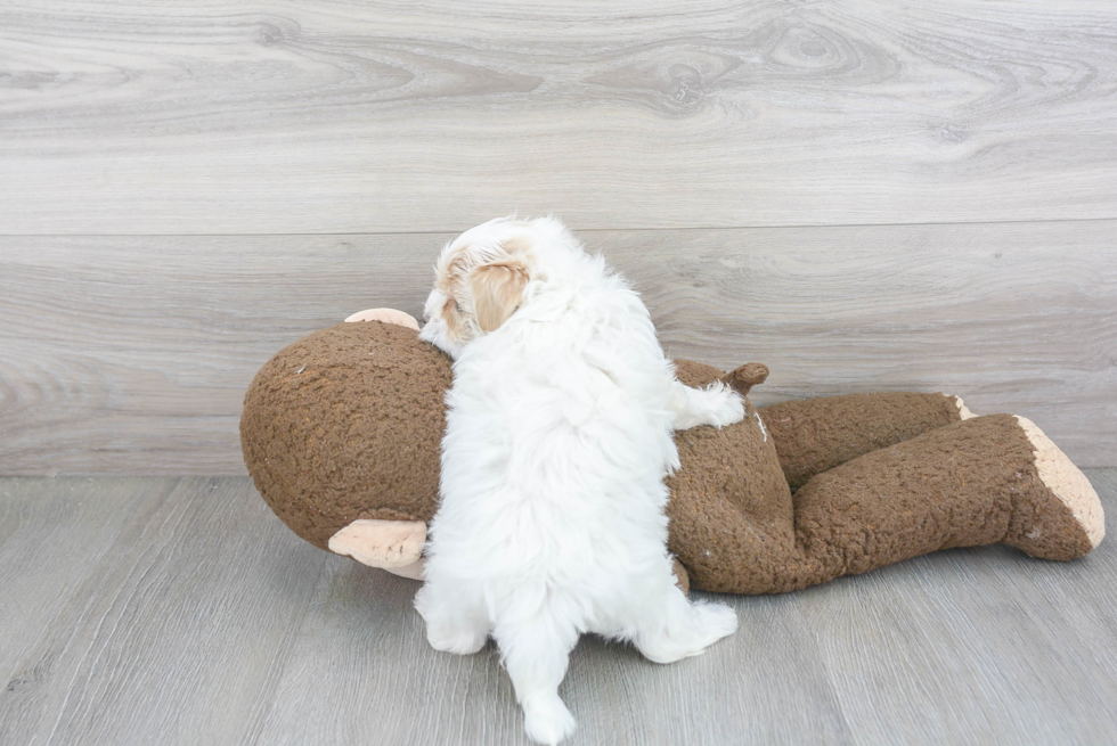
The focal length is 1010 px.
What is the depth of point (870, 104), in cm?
74.0
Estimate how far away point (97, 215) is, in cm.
78.1
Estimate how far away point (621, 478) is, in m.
0.59
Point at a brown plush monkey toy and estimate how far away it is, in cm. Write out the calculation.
Pixel: (726, 480)
Edge pixels: (241, 432), (1102, 514)
Size in the image = sqrt((1102 - 241)^2 + (514 - 432)^2) = 865 px
Real size ≈ 58.0 cm
Depth = focal length * real size / size in the image = 1010 * 58.0 / 865 = 67.7 cm
